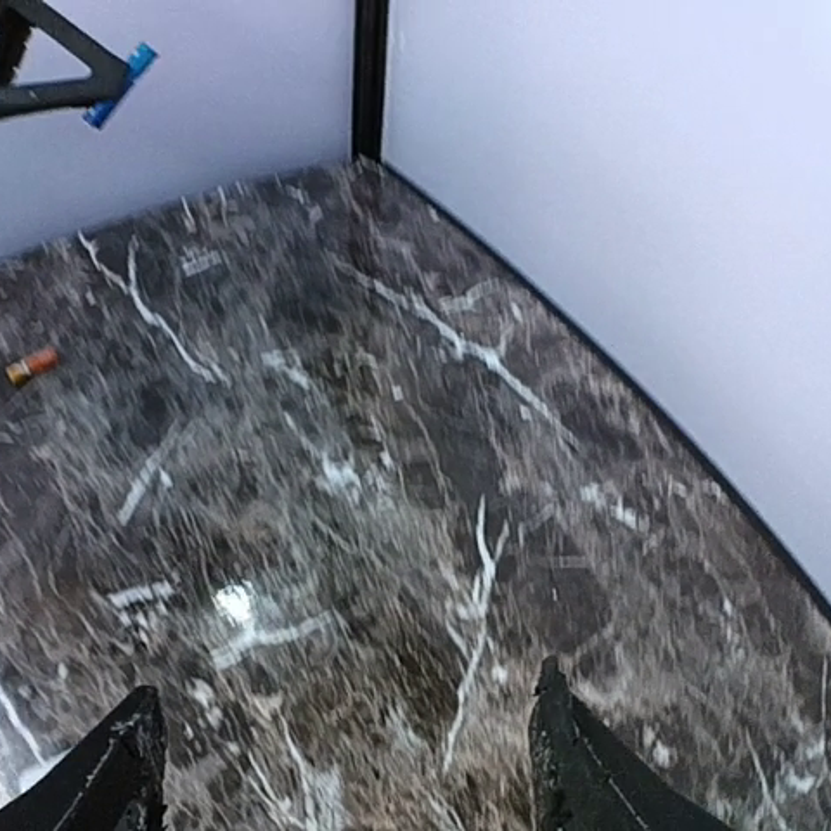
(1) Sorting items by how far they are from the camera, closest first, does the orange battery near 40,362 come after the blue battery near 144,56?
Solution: yes
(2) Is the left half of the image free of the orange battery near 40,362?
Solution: no
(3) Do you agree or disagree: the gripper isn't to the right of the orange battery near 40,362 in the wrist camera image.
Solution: disagree
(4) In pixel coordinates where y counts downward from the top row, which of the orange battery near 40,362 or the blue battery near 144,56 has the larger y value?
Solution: the orange battery
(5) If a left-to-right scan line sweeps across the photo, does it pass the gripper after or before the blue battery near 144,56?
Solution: after
